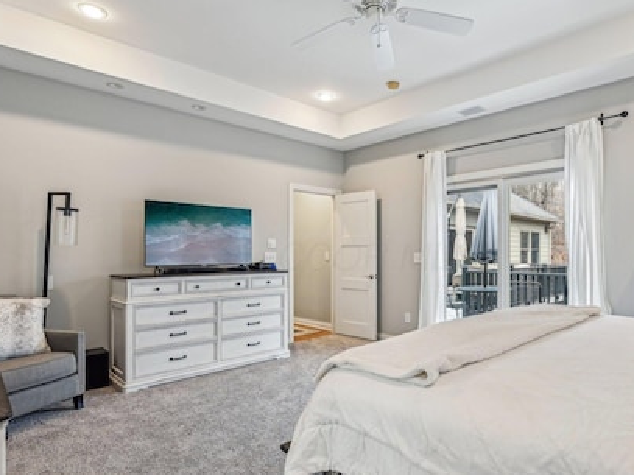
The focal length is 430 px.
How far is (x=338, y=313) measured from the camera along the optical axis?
6141mm

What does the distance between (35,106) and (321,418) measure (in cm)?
409

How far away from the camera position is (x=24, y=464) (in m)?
2.60

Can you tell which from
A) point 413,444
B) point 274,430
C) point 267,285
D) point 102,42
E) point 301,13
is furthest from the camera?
point 267,285

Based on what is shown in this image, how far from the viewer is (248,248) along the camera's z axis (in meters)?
5.09

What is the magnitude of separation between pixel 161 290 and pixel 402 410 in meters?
3.41

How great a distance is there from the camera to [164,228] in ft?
14.8

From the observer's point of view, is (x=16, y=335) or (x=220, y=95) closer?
(x=16, y=335)

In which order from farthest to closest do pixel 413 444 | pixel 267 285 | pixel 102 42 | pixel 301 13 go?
pixel 267 285 > pixel 102 42 > pixel 301 13 > pixel 413 444

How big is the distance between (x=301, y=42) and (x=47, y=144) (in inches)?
102

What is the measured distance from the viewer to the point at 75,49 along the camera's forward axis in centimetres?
392

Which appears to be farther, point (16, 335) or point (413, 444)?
point (16, 335)

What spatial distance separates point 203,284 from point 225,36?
2257 mm

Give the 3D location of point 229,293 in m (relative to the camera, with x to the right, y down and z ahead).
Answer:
(-0.86, 0.58, 4.54)

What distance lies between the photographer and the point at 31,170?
418cm

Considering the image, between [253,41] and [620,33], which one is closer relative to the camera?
[620,33]

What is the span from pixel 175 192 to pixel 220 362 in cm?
187

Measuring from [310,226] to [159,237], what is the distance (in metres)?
3.13

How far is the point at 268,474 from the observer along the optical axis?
233 cm

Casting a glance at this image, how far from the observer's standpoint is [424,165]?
5173 mm

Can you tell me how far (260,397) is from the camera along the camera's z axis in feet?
11.8

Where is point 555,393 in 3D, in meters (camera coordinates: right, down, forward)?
(0.67, 0.44, 1.12)

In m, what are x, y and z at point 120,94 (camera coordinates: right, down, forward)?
(-1.85, -1.37, 4.52)
